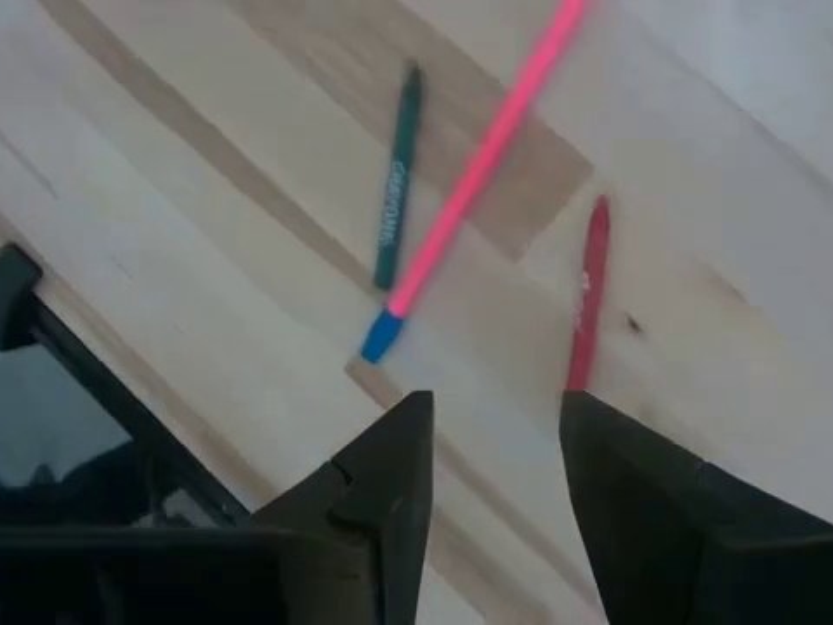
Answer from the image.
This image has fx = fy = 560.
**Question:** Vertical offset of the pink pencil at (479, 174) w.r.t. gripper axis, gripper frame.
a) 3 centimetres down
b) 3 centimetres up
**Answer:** b) 3 centimetres up

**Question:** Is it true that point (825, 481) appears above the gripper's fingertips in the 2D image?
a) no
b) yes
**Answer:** a) no

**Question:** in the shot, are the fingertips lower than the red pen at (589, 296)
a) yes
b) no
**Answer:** a) yes

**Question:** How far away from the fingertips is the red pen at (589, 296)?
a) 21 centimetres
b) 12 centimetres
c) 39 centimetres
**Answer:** b) 12 centimetres

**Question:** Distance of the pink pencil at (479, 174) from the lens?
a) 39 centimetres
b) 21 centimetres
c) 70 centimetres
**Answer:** b) 21 centimetres

